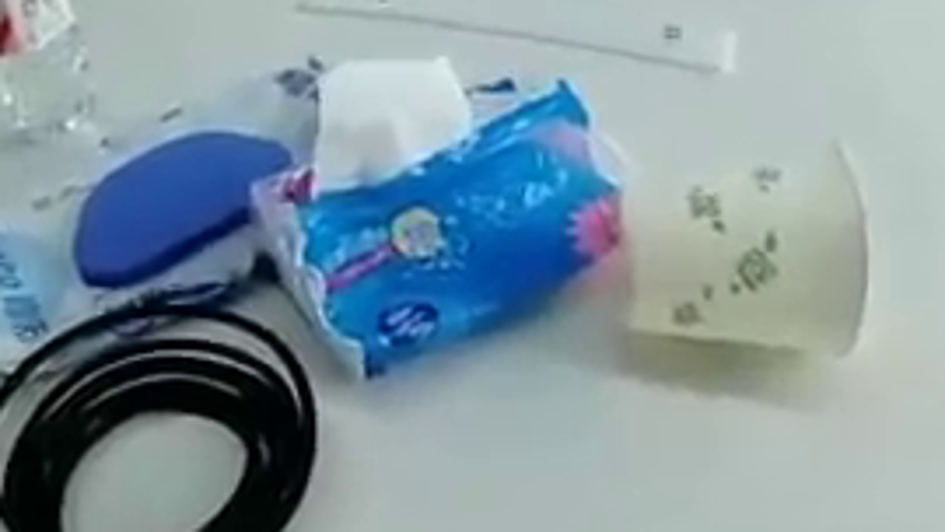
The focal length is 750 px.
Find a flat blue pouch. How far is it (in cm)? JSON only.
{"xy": [120, 218], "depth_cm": 33.4}
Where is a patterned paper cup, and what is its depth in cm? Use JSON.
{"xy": [750, 250], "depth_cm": 22.0}
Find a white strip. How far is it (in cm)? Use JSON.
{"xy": [512, 26], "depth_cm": 46.3}
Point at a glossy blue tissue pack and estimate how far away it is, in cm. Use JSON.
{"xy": [453, 225], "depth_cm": 27.5}
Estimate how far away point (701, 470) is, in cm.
22.4
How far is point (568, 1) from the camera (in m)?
0.487
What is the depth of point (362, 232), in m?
0.267
